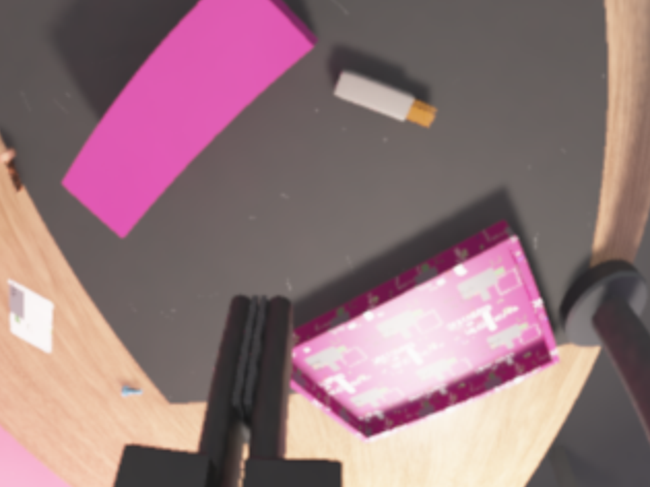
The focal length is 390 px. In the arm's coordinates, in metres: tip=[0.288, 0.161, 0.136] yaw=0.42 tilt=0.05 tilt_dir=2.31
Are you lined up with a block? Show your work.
Block: pixel (186, 98)
Where the gripper would land: (302, 141)
Error right in the image ≈ -0.047 m
Error up in the image ≈ 0.040 m
Image right, in the arm's axes = (cos(yaw), sin(yaw)) = (cos(0.42), sin(0.42)) = (0.913, 0.408)
Image up, in the arm's axes = (-sin(yaw), cos(yaw)) = (-0.408, 0.913)
Move = error right * image right + error up * image up = -0.047 * (0.913, 0.408) + 0.040 * (-0.408, 0.913) = (-0.059, 0.017) m
Goal = tip + move = (0.288, 0.161) + (-0.059, 0.017) = (0.229, 0.178) m
Length of the move = sqrt((-0.059)^2 + 0.017^2) = 0.061 m
Lined up (within 0.02 m)? 0.061 >= 0.02, so no
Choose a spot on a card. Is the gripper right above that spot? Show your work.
Card: pixel (29, 316)
Where the gripper would land: (302, 141)
Error right in the image ≈ -0.283 m
Error up in the image ≈ -0.161 m
Image right, in the arm's axes = (cos(yaw), sin(yaw)) = (cos(0.42), sin(0.42)) = (0.913, 0.408)
Image up, in the arm's axes = (-sin(yaw), cos(yaw)) = (-0.408, 0.913)
Move = error right * image right + error up * image up = -0.283 * (0.913, 0.408) + (-0.161) * (-0.408, 0.913) = (-0.193, -0.262) m
Goal = tip + move = (0.288, 0.161) + (-0.193, -0.262) = (0.095, -0.101) m
Length of the move = sqrt((-0.193)^2 + (-0.262)^2) = 0.325 m
Lined up (within 0.02 m)? 0.325 >= 0.02, so no
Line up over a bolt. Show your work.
Bolt: pixel (11, 166)
Where the gripper would land: (302, 141)
Error right in the image ≈ -0.218 m
Error up in the image ≈ 0.000 m
Image right, in the arm's axes = (cos(yaw), sin(yaw)) = (cos(0.42), sin(0.42)) = (0.913, 0.408)
Image up, in the arm's axes = (-sin(yaw), cos(yaw)) = (-0.408, 0.913)
Move = error right * image right + error up * image up = -0.218 * (0.913, 0.408) + 0.000 * (-0.408, 0.913) = (-0.199, -0.089) m
Goal = tip + move = (0.288, 0.161) + (-0.199, -0.089) = (0.089, 0.072) m
Length of the move = sqrt((-0.199)^2 + (-0.089)^2) = 0.218 m
Already lined up (within 0.02 m)? 0.218 >= 0.02, so no
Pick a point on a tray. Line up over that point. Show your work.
Tray: pixel (428, 339)
Where the gripper would land: (302, 141)
Error right in the image ≈ 0.103 m
Error up in the image ≈ -0.160 m
Image right, in the arm's axes = (cos(yaw), sin(yaw)) = (cos(0.42), sin(0.42)) = (0.913, 0.408)
Image up, in the arm's axes = (-sin(yaw), cos(yaw)) = (-0.408, 0.913)
Move = error right * image right + error up * image up = 0.103 * (0.913, 0.408) + (-0.160) * (-0.408, 0.913) = (0.159, -0.104) m
Goal = tip + move = (0.288, 0.161) + (0.159, -0.104) = (0.447, 0.057) m
Length of the move = sqrt(0.159^2 + (-0.104)^2) = 0.190 m
Already lined up (within 0.02 m)? 0.190 >= 0.02, so no
